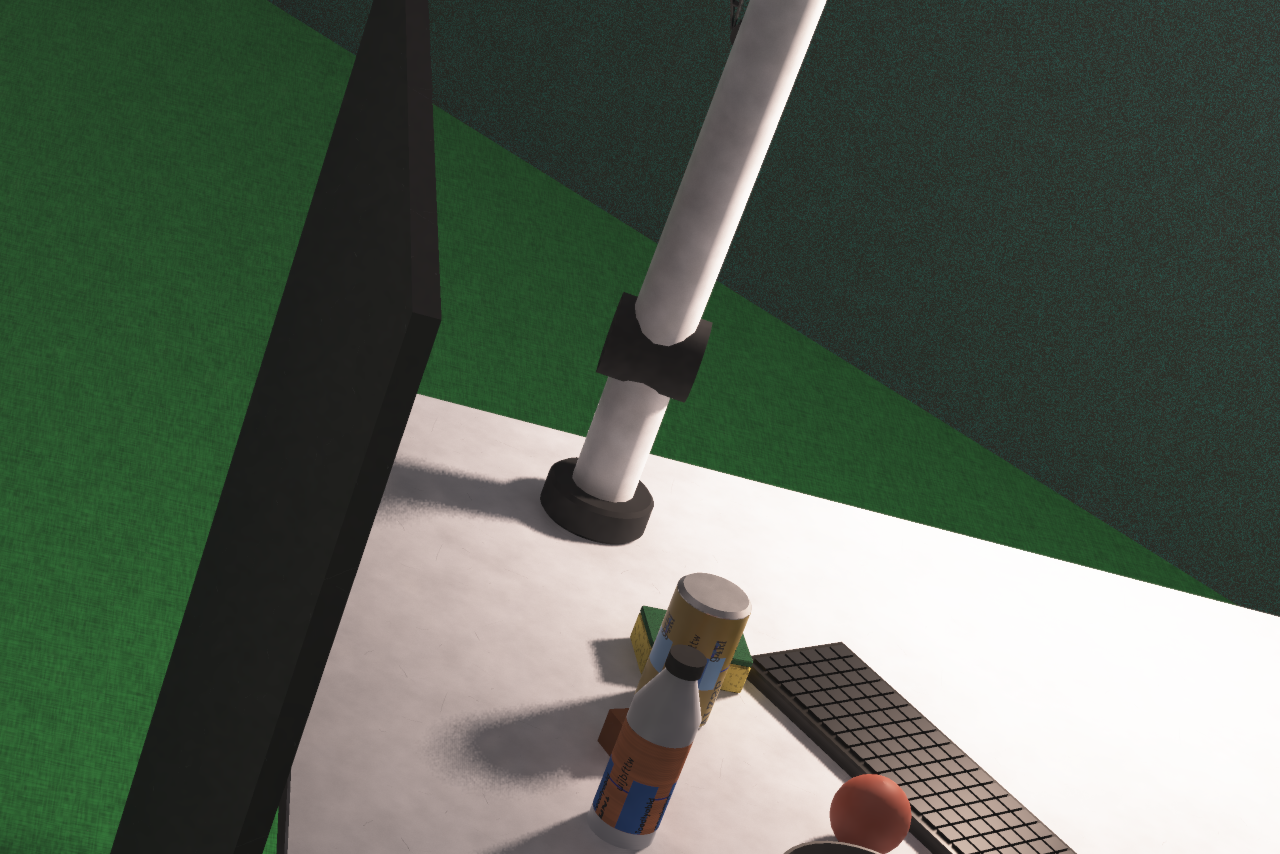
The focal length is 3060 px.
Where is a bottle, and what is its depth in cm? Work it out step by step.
Pixel: (649, 753)
Opposite edges: (619, 733), (685, 759)
Size in the image = sqrt((685 - 619)**2 + (759 - 733)**2) = 71 px
Real size ~ 5.5 cm
Distance from the camera = focal length * real size / size in the image = 3060 * 5.5 / 71 = 237.0 cm
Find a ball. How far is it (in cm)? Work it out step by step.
Pixel: (870, 813)
Opposite edges: (832, 800), (910, 823)
Size in the image = sqrt((910 - 832)**2 + (823 - 800)**2) = 81 px
Real size ~ 6.6 cm
Distance from the camera = focal length * real size / size in the image = 3060 * 6.6 / 81 = 249.3 cm
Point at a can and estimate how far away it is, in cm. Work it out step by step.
Pixel: (704, 627)
Opposite edges: (659, 631), (731, 660)
Size in the image = sqrt((731 - 659)**2 + (660 - 631)**2) = 78 px
Real size ~ 6.5 cm
Distance from the camera = focal length * real size / size in the image = 3060 * 6.5 / 78 = 255.0 cm
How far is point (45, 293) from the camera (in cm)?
450.8
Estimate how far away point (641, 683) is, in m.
2.583
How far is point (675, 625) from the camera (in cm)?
254.2
